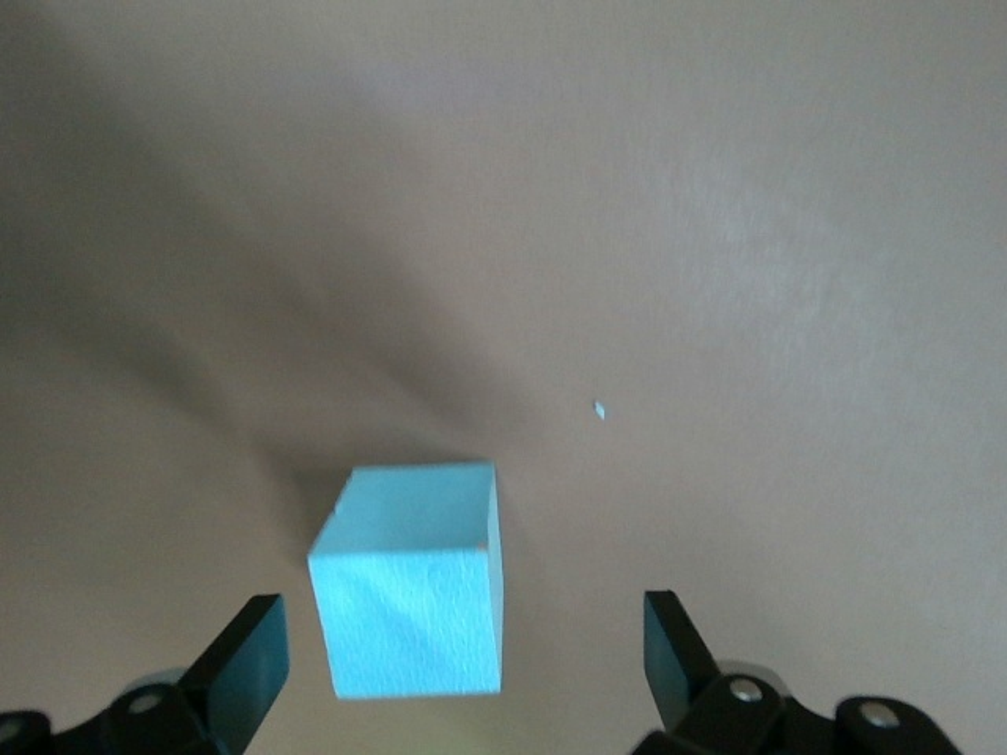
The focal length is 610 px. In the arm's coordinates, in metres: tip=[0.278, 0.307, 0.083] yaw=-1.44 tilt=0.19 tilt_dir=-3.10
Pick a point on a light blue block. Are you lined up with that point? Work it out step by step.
Light blue block: pixel (403, 559)
Where the gripper would land: (473, 538)
Offset right in the picture ≈ -0.021 m
Offset up in the picture ≈ -0.002 m
Picture right, in the arm's axes = (cos(yaw), sin(yaw)) = (cos(-1.44), sin(-1.44)) = (0.130, -0.991)
Picture up, in the arm's axes = (-sin(yaw), cos(yaw)) = (0.991, 0.130)
Move = offset right * picture right + offset up * picture up = -0.021 * (0.130, -0.991) + (-0.002) * (0.991, 0.130) = (-0.005, 0.021) m
New position = tip + move = (0.278, 0.307) + (-0.005, 0.021) = (0.273, 0.328) m
Length of the move = sqrt((-0.005)^2 + 0.021^2) = 0.022 m
Lined up (within 0.02 m)? 0.022 >= 0.02, so no
